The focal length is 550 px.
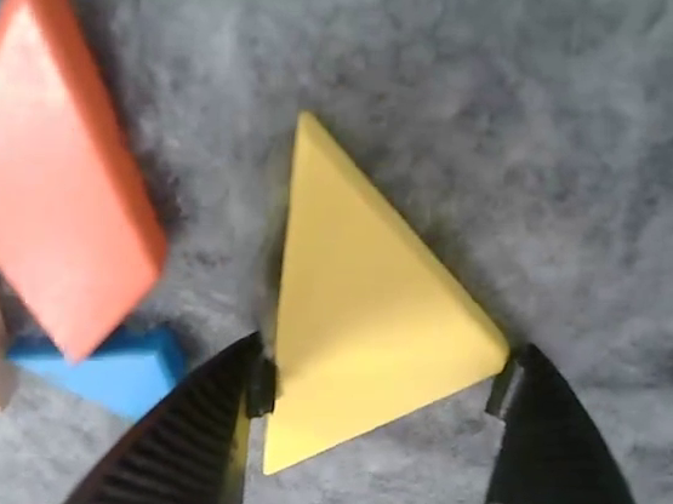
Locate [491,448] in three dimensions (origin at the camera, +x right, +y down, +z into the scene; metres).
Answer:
(0.043, 0.054, 0.152)

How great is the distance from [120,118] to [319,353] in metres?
0.056

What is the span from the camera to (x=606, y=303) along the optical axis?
111mm

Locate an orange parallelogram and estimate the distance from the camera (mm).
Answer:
[51, 181], 84 mm

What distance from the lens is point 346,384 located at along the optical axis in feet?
0.380

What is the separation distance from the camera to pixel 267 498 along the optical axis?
0.179 meters

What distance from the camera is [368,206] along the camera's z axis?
8.8 centimetres

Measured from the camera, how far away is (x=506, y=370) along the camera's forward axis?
112 millimetres

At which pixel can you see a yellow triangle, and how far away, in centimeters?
(361, 302), 10.0 centimeters

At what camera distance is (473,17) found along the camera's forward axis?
0.074m

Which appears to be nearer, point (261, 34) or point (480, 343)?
point (261, 34)

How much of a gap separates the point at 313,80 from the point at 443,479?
130 millimetres

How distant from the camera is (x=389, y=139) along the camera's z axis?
0.284 ft

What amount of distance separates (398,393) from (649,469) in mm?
90

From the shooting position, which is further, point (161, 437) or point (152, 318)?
point (152, 318)

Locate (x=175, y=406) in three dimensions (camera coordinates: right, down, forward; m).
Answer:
(-0.029, 0.028, 0.098)

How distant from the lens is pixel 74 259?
0.095m

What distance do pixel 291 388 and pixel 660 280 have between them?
0.249 ft

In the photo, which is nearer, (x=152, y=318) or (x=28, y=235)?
(x=28, y=235)

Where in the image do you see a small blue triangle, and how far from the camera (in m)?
(112,367), 0.120 m
